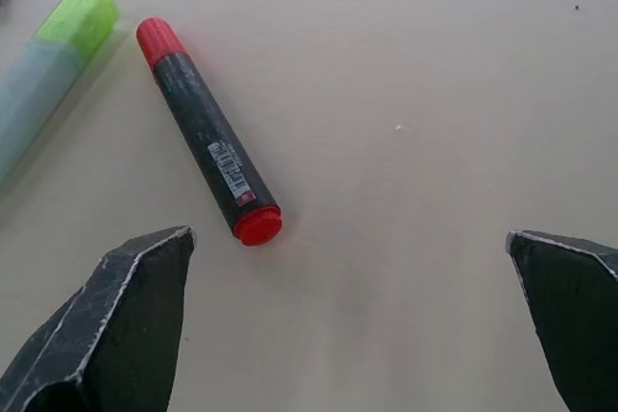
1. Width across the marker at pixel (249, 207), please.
Roughly 1.7cm.
